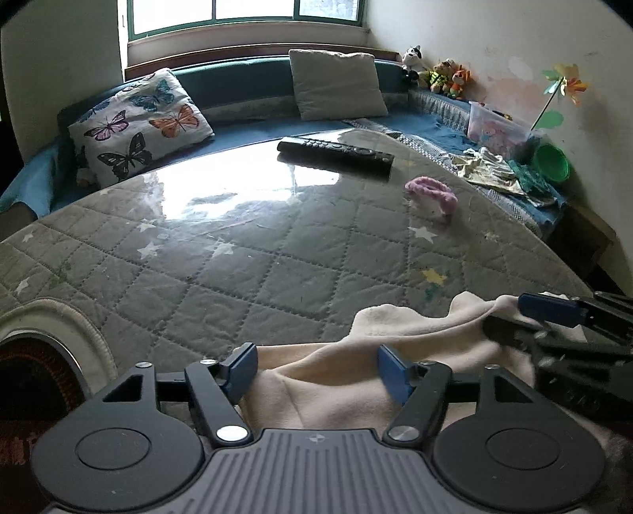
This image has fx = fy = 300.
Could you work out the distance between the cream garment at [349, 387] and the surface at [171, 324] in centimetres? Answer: Somewhere around 13.6 centimeters.
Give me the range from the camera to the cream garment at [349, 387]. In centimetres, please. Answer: Around 14.9 centimeters.
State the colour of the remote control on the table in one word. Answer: Black
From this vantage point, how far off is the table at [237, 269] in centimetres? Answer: Roughly 23.7 centimeters from the viewpoint.
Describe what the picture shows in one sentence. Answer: A gripper is next to a cream cloth on a table with a grey quilted-pattern cover, where a black remote and a pink fuzzy item also lie, with a blue sofa, pillows and plush toys behind it.
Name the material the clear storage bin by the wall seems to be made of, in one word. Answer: Plastic
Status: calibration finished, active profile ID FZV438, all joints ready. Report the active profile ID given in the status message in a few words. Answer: The profile ID is FZV438.
